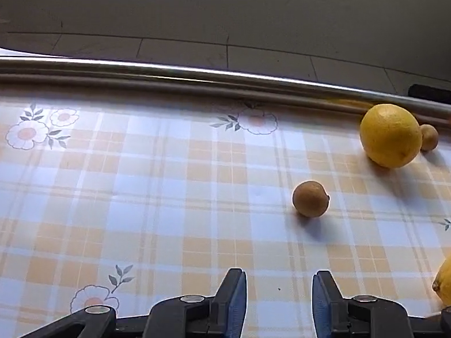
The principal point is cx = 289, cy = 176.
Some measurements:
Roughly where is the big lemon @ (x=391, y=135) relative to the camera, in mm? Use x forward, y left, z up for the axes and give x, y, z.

(372, -101, 38)

